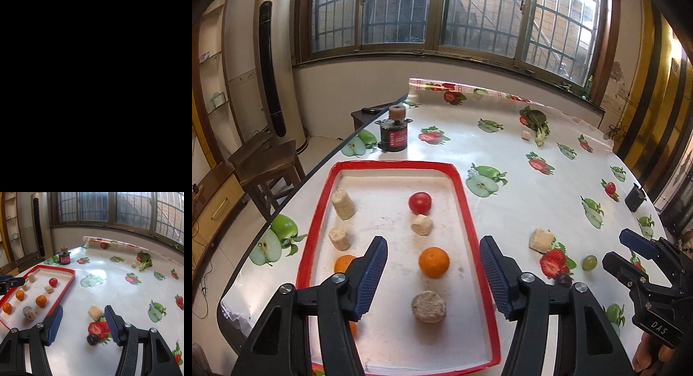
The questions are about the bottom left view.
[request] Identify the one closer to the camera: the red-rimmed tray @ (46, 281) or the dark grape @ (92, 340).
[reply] The dark grape.
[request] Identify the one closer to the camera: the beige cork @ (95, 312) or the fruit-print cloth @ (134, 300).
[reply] The beige cork.
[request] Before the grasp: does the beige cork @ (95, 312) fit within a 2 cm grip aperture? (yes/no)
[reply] No
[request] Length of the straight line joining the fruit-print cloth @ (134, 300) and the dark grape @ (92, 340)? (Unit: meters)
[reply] It's about 0.193 m.
